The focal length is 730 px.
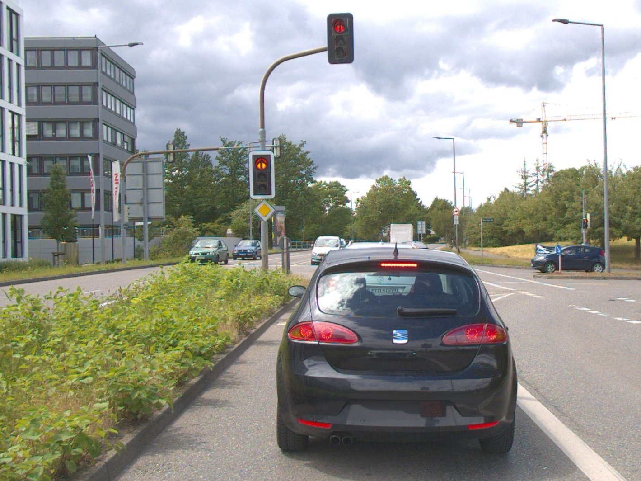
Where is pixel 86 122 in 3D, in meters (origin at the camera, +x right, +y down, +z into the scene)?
(-23.06, -11.08, 73.99)

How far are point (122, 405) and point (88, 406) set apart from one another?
0.96ft

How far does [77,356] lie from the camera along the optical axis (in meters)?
6.79

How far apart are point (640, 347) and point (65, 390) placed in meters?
8.21

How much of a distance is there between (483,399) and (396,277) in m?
0.96

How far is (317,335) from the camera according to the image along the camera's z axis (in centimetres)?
492

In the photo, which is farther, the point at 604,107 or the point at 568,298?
the point at 604,107

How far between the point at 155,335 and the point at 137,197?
36.1 meters

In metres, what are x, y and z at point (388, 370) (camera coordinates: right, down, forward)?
(0.44, 0.81, 4.76)

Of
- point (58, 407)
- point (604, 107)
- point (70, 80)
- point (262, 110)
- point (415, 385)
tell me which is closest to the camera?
point (415, 385)

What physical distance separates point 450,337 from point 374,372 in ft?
1.79

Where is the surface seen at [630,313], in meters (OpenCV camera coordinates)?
(6.78, 1.52, 15.52)

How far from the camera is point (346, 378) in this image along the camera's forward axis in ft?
15.4

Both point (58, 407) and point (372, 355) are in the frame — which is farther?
point (58, 407)

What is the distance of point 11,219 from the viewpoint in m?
53.1

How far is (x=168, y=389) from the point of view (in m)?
6.22

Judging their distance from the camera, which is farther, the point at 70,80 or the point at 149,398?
the point at 70,80

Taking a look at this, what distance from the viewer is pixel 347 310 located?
196 inches

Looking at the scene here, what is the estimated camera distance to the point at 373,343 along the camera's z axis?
477 cm

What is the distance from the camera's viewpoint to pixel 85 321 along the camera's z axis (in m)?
8.70

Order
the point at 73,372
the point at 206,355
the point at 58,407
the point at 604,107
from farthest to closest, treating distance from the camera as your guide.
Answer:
the point at 604,107 > the point at 206,355 > the point at 73,372 > the point at 58,407

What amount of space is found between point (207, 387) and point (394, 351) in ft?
10.9

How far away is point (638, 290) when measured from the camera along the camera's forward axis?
868 inches
